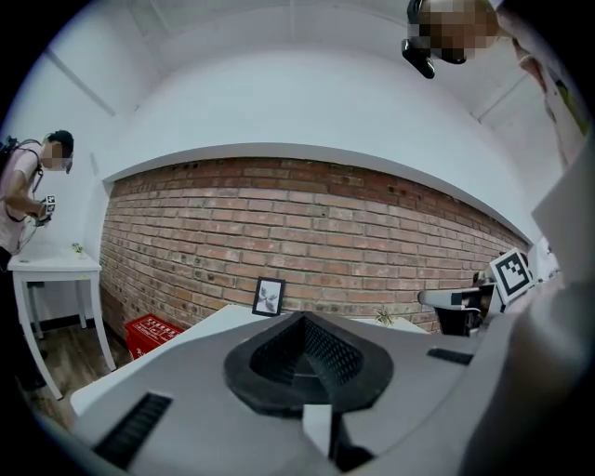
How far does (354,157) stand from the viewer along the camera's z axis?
1.718ft

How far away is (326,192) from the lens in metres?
0.615

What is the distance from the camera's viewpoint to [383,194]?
613 millimetres

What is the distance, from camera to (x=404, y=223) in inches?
23.39

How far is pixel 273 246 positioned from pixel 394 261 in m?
0.553

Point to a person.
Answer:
(28, 190)

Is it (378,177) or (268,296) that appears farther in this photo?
(378,177)

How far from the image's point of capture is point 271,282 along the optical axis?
0.550m

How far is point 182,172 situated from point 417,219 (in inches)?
52.83

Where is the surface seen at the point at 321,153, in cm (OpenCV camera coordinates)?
(9.1, -36.5, 54.0)

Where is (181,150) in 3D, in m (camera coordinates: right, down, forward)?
(-0.588, -0.445, 0.502)

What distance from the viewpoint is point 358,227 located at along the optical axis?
59.4 centimetres

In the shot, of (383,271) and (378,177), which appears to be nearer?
(383,271)

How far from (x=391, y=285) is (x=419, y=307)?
8.92 inches

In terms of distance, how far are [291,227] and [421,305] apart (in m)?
0.761

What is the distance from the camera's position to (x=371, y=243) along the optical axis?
585 millimetres

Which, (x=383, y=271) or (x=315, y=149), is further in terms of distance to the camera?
(x=383, y=271)

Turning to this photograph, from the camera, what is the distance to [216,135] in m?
0.505
